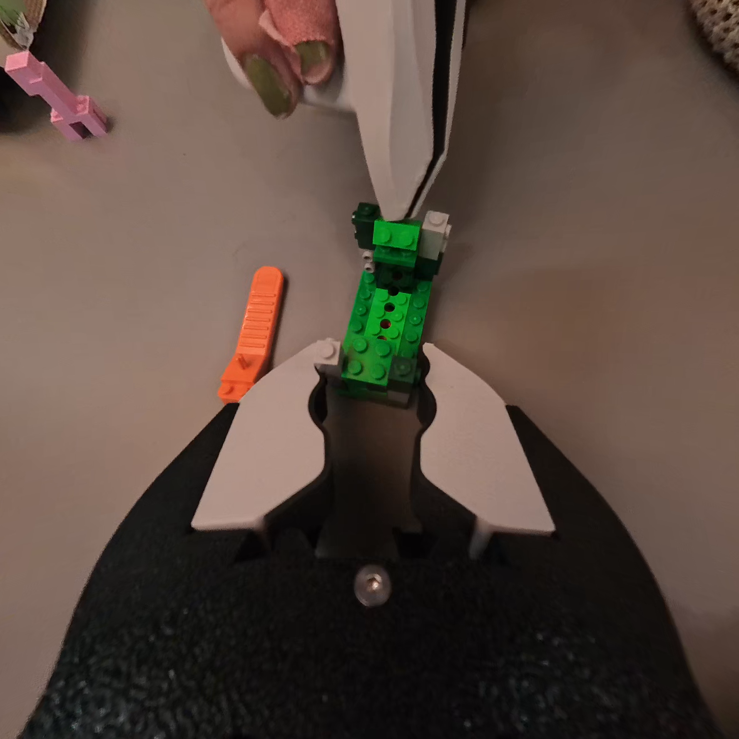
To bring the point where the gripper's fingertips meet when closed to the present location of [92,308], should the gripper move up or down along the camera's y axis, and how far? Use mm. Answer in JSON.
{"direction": "up", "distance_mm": 24}

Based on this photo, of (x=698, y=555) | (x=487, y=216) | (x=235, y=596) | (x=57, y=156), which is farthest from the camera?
(x=57, y=156)

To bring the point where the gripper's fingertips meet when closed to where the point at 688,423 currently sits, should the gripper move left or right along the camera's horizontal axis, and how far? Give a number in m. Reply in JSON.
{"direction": "right", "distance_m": 0.134}

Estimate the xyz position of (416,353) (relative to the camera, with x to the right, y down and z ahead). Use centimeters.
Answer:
(2.0, -0.7, 12.8)

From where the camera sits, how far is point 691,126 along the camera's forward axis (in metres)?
0.172

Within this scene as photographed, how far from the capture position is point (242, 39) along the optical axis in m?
0.075

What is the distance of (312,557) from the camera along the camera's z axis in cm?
5.6

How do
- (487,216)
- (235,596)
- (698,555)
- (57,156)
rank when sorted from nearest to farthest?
(235,596) → (698,555) → (487,216) → (57,156)

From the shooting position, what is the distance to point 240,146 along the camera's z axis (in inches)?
7.67

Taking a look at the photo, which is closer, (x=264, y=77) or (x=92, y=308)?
(x=264, y=77)

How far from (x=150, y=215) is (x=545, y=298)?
0.226 m

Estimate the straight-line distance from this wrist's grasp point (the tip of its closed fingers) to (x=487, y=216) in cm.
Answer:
9.9

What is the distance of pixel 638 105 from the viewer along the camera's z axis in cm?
17.9

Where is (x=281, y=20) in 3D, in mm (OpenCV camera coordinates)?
(-20, -78, 69)

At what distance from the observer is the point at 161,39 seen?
23.1cm

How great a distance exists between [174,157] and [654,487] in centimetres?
30.7

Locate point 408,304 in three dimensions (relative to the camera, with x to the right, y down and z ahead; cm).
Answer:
(1.6, -2.7, 13.1)

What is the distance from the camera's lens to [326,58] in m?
0.073

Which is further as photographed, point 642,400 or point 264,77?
point 642,400

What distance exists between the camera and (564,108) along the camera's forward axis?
18.3 centimetres

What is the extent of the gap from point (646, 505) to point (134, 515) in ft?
0.560

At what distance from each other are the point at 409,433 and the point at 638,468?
0.094m

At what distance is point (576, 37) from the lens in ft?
0.651

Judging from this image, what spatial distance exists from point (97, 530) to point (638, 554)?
190mm

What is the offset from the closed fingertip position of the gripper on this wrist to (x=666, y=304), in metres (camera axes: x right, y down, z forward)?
(0.139, -0.022, 0.002)

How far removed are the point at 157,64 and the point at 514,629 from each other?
0.358 metres

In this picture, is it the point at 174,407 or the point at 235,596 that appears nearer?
the point at 235,596
